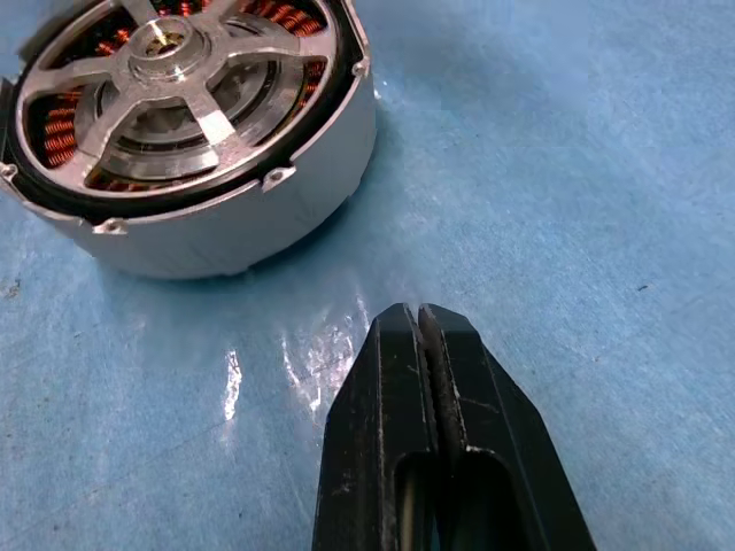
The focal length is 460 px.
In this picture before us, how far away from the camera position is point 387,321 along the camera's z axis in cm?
8.9

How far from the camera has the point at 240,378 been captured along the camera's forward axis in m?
0.11

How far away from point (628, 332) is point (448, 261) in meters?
0.04

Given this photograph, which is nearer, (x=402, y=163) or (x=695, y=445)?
(x=695, y=445)

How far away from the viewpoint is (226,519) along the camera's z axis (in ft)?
0.31

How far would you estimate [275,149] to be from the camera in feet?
0.31

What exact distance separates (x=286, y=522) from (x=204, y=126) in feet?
0.28

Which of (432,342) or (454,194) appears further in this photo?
(454,194)

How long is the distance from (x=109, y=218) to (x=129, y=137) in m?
0.02

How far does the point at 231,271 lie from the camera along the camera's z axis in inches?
4.17

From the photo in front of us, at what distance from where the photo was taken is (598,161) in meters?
0.12

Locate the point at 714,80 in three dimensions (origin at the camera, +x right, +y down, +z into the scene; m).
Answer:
(0.099, -0.057, 0.129)

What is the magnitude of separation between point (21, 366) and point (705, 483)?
0.16 meters

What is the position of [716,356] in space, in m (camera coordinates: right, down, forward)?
(0.075, 0.017, 0.097)

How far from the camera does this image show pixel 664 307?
0.10 meters

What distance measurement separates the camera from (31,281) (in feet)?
0.41

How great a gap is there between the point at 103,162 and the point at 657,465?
133 mm

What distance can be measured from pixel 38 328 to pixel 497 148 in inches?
5.23

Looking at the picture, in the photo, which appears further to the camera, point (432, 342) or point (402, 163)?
point (402, 163)

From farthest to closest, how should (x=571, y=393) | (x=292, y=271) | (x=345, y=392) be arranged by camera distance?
(x=292, y=271), (x=571, y=393), (x=345, y=392)

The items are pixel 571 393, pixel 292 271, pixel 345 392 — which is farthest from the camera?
pixel 292 271

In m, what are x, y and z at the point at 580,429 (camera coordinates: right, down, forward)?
(0.044, 0.031, 0.094)

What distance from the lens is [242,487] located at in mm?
96
